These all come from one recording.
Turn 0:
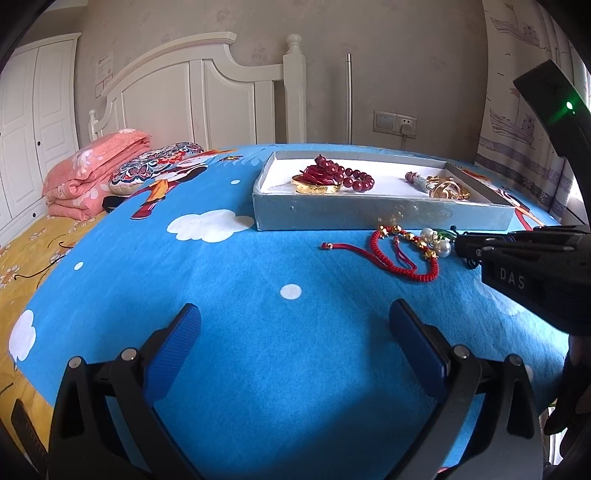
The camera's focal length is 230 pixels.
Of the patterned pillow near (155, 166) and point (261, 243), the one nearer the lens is point (261, 243).
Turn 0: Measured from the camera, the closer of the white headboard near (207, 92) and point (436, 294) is point (436, 294).
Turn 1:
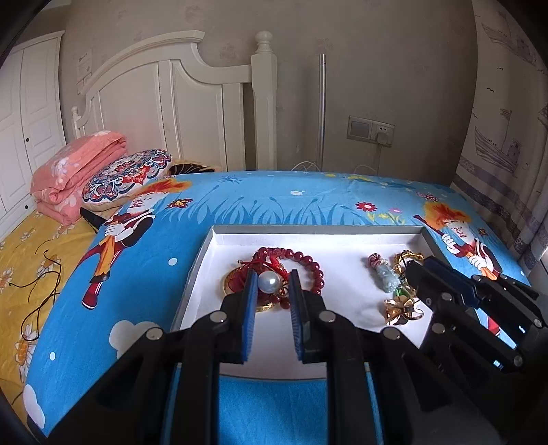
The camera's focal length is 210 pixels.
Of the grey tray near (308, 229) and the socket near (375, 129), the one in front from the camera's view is the grey tray.
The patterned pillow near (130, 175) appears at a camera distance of 527 mm.
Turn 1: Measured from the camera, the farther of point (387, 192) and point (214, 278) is point (387, 192).
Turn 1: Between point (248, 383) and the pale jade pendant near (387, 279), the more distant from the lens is the pale jade pendant near (387, 279).
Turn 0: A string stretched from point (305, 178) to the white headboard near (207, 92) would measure 868 mm.
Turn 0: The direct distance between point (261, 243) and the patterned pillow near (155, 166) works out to 594 mm.
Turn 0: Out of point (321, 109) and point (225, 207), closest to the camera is point (225, 207).
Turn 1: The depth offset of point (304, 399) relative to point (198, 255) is -87 mm.
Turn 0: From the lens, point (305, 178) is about 251 mm away.
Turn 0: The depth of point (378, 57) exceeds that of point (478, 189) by 361 mm.
